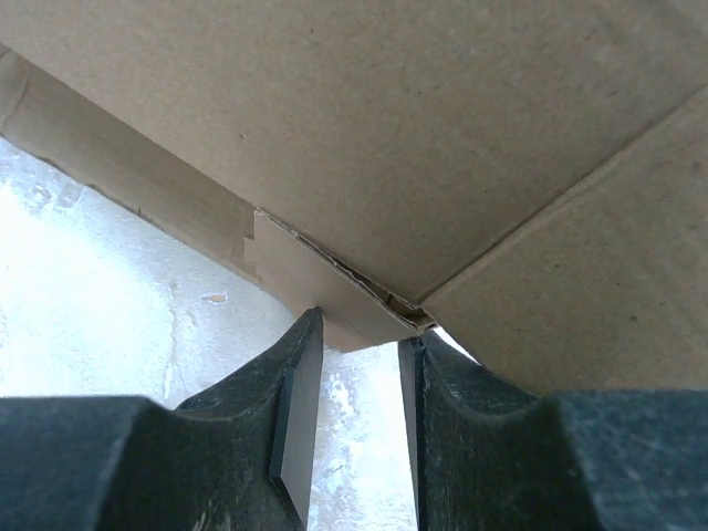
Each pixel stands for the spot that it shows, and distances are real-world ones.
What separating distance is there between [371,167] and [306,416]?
54 millimetres

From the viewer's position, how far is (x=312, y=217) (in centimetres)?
9.7

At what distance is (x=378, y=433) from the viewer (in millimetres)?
184

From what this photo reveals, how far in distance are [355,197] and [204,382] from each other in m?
0.116

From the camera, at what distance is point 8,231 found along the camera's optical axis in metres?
0.160

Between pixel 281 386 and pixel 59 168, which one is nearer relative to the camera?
pixel 281 386

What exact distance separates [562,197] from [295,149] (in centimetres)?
5.0

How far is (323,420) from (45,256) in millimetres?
125

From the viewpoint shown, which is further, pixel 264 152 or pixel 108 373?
pixel 108 373

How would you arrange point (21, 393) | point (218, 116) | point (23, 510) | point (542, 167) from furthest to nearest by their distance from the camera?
point (21, 393) → point (218, 116) → point (542, 167) → point (23, 510)

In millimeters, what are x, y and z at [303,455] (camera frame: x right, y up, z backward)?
(-12, -40, -93)

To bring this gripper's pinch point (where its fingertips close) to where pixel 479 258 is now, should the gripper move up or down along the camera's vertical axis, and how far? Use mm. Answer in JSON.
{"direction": "up", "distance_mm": 18}

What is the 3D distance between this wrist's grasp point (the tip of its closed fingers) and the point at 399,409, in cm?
6.2

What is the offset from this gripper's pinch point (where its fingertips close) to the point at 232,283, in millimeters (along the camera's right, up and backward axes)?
(-52, 11, -30)

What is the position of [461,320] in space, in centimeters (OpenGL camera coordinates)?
(2.1, -1.0, -9.2)

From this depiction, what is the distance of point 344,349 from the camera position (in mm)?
179

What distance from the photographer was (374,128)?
0.077 meters

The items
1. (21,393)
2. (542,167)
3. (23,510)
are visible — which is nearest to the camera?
(23,510)

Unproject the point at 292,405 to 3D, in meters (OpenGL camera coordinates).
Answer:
(-0.013, -0.025, -0.081)

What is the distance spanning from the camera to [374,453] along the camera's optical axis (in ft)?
0.597

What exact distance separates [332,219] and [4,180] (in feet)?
0.484

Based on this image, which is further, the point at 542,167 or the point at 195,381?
the point at 195,381

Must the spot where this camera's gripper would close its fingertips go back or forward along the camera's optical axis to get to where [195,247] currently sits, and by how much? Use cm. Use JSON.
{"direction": "forward", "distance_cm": 2.2}

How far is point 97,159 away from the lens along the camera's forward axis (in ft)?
0.513

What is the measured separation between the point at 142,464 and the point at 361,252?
0.069 m

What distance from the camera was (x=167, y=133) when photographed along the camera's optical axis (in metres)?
0.093

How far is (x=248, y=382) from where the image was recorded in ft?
0.281
